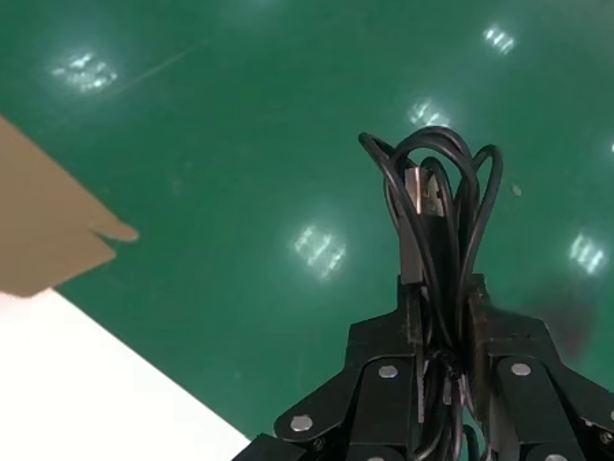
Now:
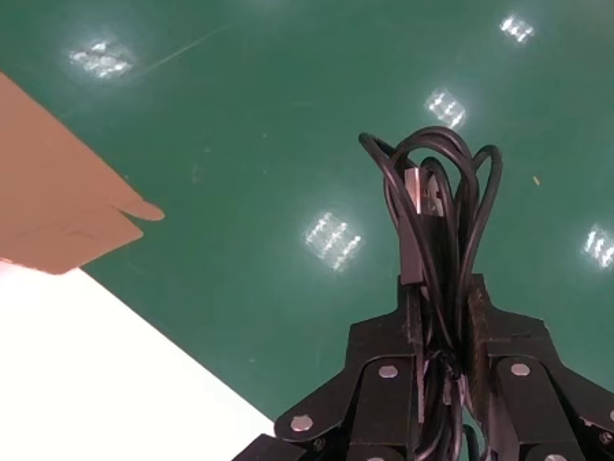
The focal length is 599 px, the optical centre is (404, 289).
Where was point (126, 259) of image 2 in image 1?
[102, 279]
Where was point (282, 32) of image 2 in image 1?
[261, 45]
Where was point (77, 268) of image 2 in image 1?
[48, 290]
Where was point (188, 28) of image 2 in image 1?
[166, 42]
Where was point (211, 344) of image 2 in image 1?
[192, 361]
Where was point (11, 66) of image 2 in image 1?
out of view
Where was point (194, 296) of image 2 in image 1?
[175, 313]
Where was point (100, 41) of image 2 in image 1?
[79, 58]
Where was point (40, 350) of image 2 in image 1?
[15, 372]
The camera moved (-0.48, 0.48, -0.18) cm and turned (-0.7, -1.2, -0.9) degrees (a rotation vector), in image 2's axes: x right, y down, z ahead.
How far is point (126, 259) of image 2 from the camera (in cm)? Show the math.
Match in image 1: (102, 279)
Lens distortion: small
With the camera's turn undone = (102, 279) rotated by (0.7, 1.2, 0.9) degrees = (118, 267)
Shift in x = 118 - 126 = -8 px, too small to triangulate
Estimated depth: about 51.0 cm
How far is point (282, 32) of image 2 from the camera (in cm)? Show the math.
Match in image 1: (261, 45)
Lens distortion: small
With the camera's turn undone = (261, 45) rotated by (0.7, 1.2, 0.9) degrees = (277, 35)
Shift in x = 277 - 282 = -5 px, too small to triangulate
Estimated depth: about 73.1 cm
